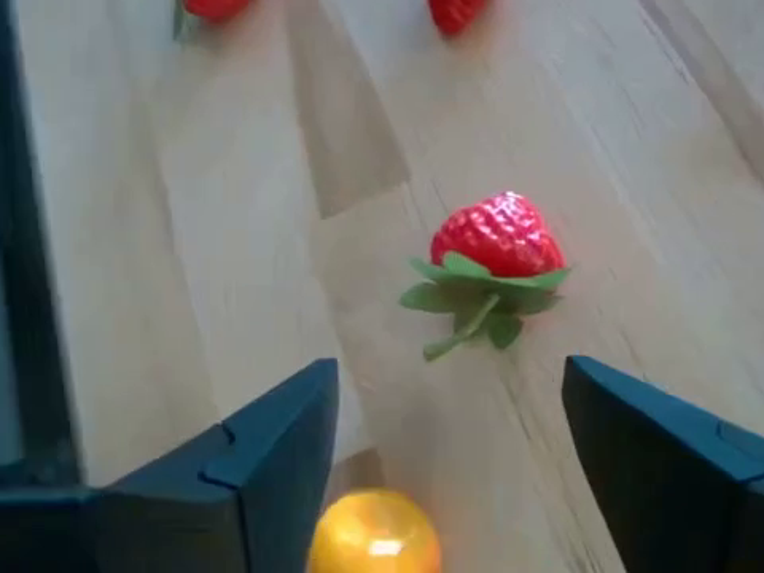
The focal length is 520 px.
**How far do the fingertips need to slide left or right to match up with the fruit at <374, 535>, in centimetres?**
left: 1.9 cm

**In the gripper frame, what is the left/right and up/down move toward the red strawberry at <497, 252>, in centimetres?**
right: 0.9 cm, then up: 2.1 cm

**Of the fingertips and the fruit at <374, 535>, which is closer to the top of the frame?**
the fingertips

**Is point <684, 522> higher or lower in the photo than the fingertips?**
lower

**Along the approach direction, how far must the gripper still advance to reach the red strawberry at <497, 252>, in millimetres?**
18 mm

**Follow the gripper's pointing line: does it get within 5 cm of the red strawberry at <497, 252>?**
yes

